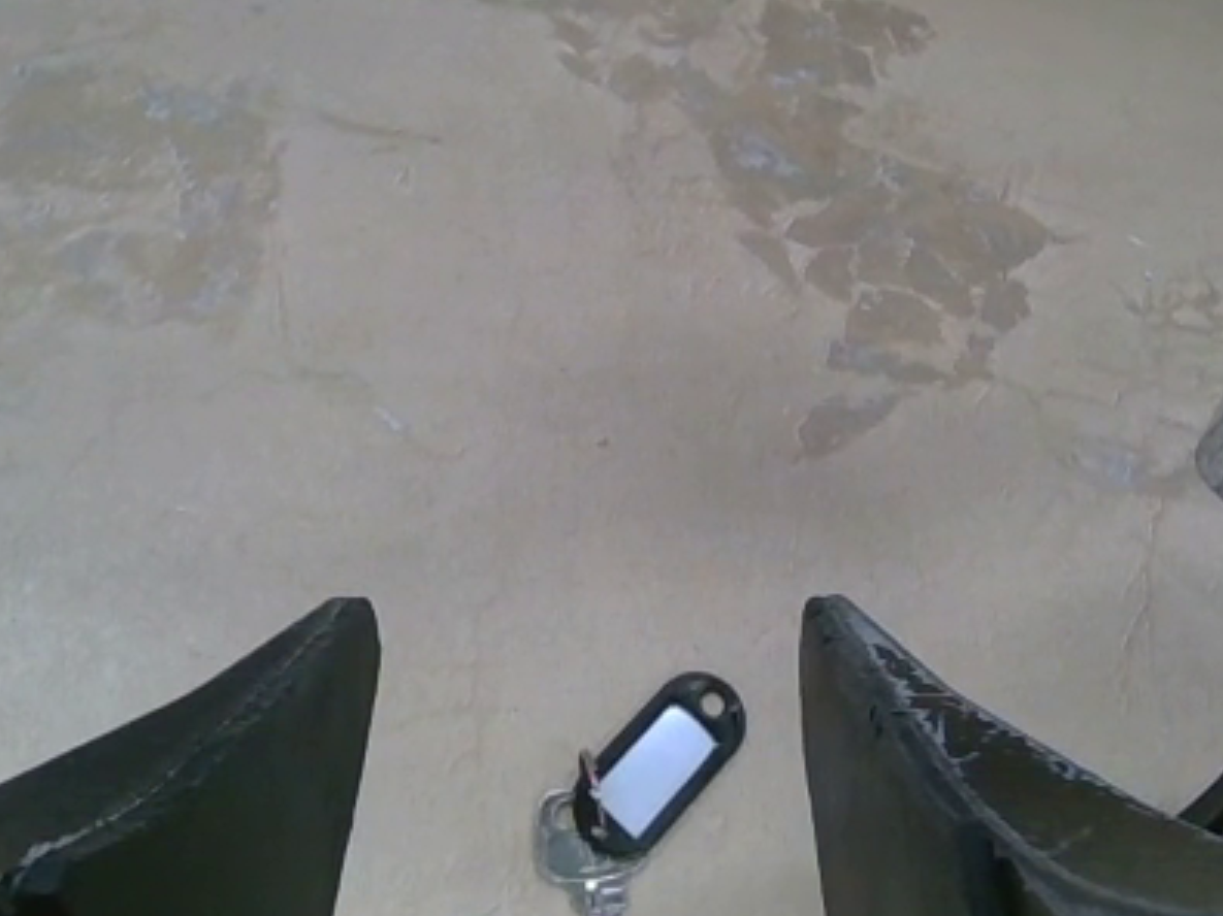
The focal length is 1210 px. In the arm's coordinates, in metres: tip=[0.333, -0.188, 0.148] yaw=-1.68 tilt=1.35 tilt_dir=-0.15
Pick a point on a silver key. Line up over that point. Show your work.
Silver key: pixel (592, 877)
Where the gripper would land: (502, 832)
Gap right in the picture ≈ 0.020 m
Gap up in the picture ≈ -0.008 m
Picture right, in the arm's axes = (cos(yaw), sin(yaw)) = (cos(-1.68), sin(-1.68)) = (-0.109, -0.994)
Picture up, in the arm's axes = (-sin(yaw), cos(yaw)) = (0.994, -0.109)
Move = gap right × picture right + gap up × picture up = 0.020 × (-0.109, -0.994) + (-0.008) × (0.994, -0.109) = (-0.010, -0.019) m
Target = tip + move = (0.333, -0.188) + (-0.010, -0.019) = (0.323, -0.207) m
Length of the move = √((-0.010)² + (-0.019)²) = 0.021 m
Lined up already (within 0.02 m)? 0.021 ≥ 0.02, so no
